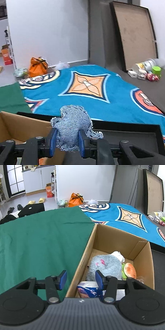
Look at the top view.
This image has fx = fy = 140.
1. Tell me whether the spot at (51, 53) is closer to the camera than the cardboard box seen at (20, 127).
no
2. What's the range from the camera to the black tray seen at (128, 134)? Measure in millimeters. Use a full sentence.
Along the camera's viewing axis, the black tray seen at (128, 134) is 321 mm out.
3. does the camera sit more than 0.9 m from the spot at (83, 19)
yes
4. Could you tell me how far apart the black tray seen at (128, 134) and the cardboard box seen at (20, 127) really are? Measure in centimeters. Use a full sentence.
The black tray seen at (128, 134) and the cardboard box seen at (20, 127) are 26.5 cm apart.
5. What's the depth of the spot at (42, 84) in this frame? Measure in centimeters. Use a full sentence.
From the lens, the spot at (42, 84) is about 54.8 cm away.
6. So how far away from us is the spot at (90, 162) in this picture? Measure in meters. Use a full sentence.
The camera sees the spot at (90, 162) at a depth of 0.260 m.
